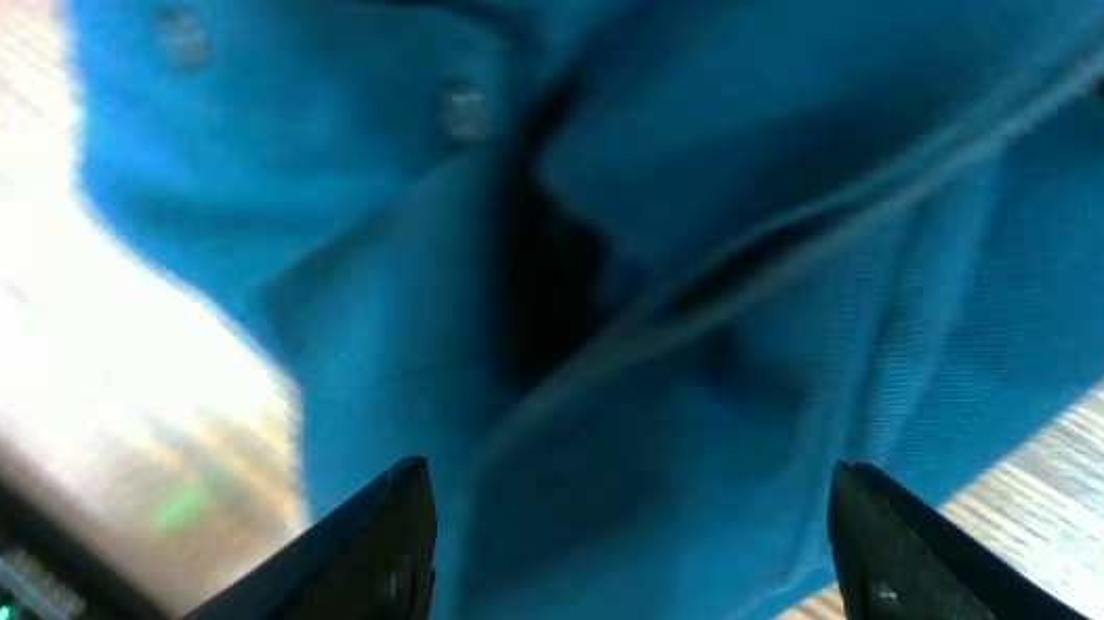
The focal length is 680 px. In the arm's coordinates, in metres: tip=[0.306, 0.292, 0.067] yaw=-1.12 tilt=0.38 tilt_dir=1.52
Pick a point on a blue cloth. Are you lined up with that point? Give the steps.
Blue cloth: pixel (703, 225)
Going straight down, the gripper lands at: (753, 310)
Gap right in the picture ≈ -0.003 m
Gap up in the picture ≈ 0.030 m
Picture right, in the arm's axes = (cos(yaw), sin(yaw)) = (cos(-1.12), sin(-1.12)) = (0.436, -0.900)
Picture up, in the arm's axes = (-sin(yaw), cos(yaw)) = (0.900, 0.436)
Move = gap right * picture right + gap up * picture up = -0.003 * (0.436, -0.900) + 0.030 * (0.900, 0.436) = (0.026, 0.016) m
Goal = tip + move = (0.306, 0.292) + (0.026, 0.016) = (0.332, 0.308) m
Distance to move = sqrt(0.026^2 + 0.016^2) = 0.031 m
Lined up (within 0.02 m)? 0.031 >= 0.02, so no
